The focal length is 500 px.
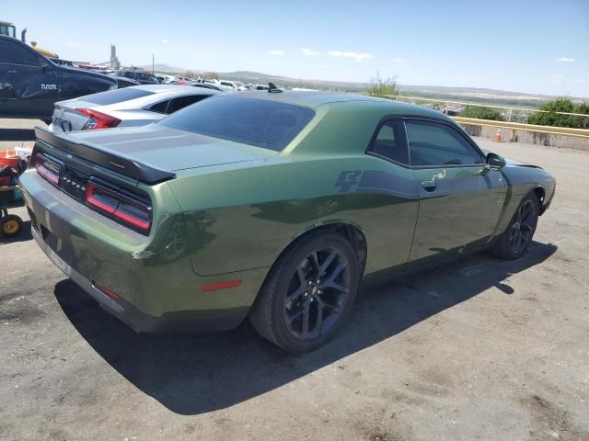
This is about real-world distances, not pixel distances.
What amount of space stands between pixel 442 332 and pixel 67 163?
8.92 feet

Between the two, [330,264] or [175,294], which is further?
[330,264]

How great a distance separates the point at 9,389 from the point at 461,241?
328 centimetres

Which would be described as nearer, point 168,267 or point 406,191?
point 168,267

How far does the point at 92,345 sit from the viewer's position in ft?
9.74

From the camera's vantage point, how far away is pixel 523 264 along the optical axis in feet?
17.0

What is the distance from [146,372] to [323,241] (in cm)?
123

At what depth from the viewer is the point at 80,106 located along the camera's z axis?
664 centimetres

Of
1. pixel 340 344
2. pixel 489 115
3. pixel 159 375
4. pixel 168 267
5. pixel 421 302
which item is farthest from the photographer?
pixel 489 115

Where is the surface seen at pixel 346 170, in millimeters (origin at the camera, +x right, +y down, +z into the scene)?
(316, -305, 3045)

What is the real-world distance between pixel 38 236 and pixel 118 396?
1249 mm

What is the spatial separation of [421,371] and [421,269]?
1.00m

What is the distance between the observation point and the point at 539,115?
20438mm

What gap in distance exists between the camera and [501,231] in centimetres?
471

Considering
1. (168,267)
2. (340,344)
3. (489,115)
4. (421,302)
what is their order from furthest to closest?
(489,115)
(421,302)
(340,344)
(168,267)

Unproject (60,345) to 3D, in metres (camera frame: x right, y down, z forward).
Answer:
(-1.38, 0.74, 2.94)

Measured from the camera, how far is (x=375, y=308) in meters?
3.83

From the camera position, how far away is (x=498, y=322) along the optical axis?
3799 millimetres

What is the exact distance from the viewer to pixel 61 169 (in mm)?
3012

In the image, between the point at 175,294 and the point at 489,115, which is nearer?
the point at 175,294

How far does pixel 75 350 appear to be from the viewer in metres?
2.91

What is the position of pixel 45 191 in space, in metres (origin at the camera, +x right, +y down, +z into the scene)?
(-1.51, -0.18, 3.04)

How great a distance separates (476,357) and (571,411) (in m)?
0.62
